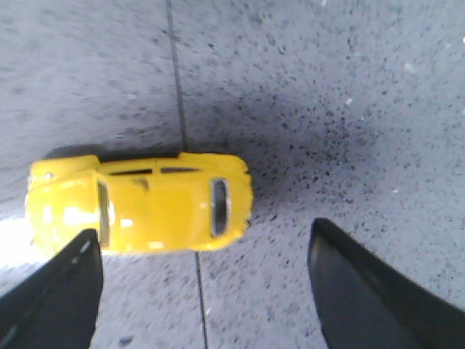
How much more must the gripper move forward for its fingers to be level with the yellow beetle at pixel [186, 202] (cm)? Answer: 4.9 cm
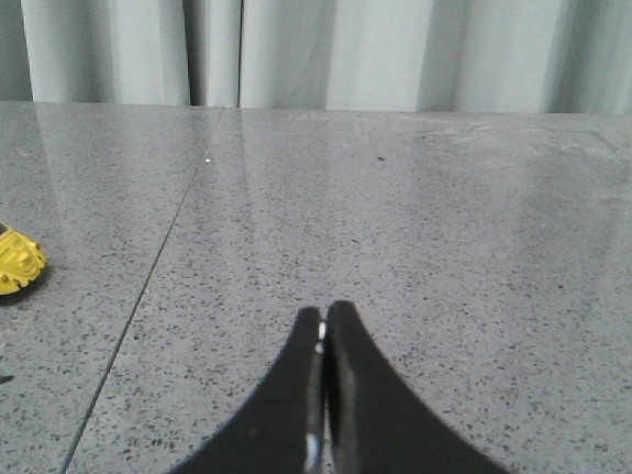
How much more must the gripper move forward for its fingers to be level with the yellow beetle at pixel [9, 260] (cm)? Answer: 15.3 cm
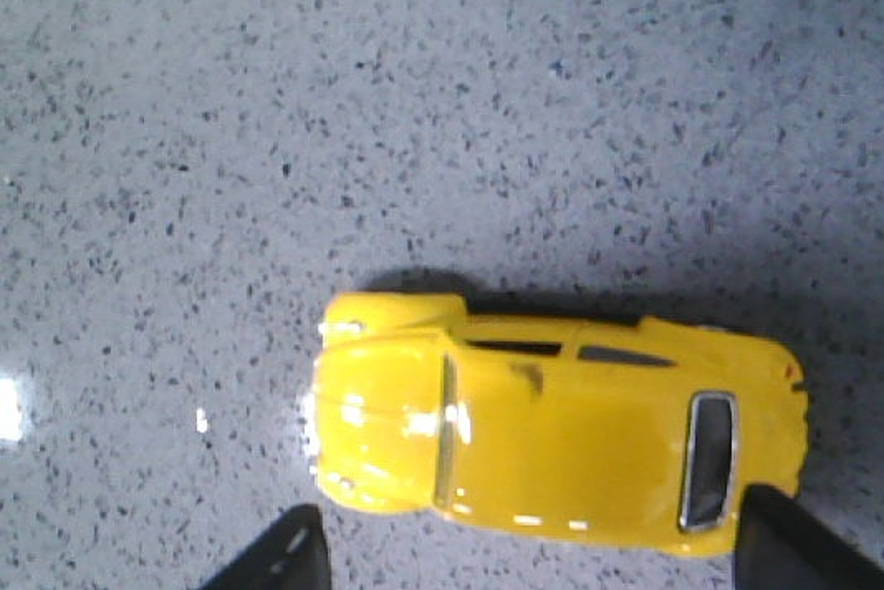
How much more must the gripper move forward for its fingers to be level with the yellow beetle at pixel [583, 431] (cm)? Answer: 3.8 cm
